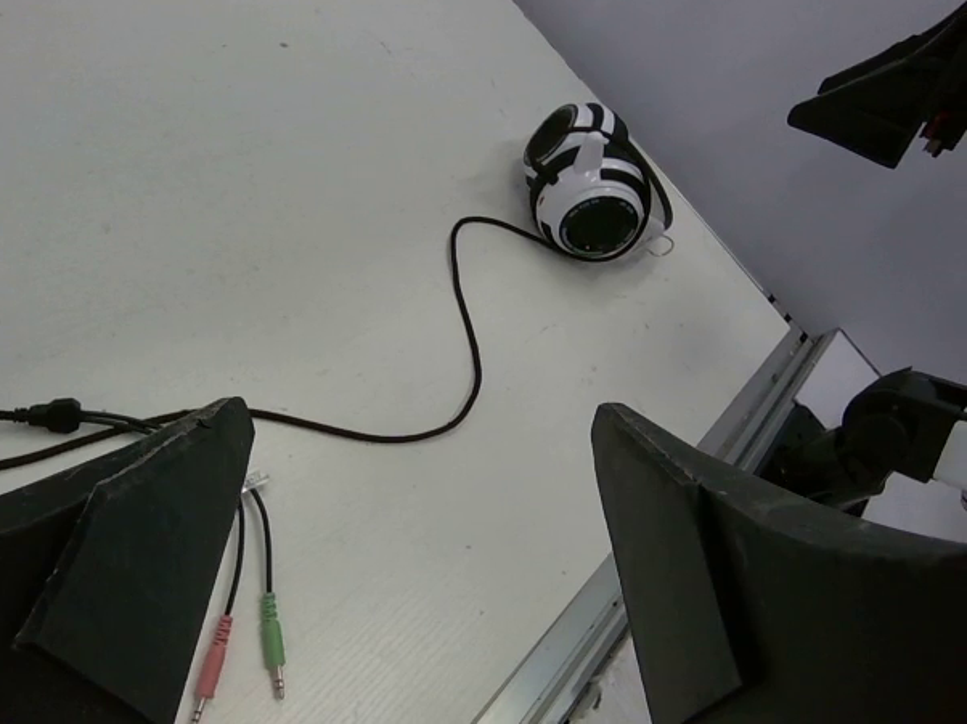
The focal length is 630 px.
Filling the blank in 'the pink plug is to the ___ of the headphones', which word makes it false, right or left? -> right
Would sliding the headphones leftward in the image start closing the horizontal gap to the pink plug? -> yes
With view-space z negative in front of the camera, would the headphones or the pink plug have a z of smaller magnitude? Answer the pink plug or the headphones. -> the pink plug
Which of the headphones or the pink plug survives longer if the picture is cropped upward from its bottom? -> the headphones
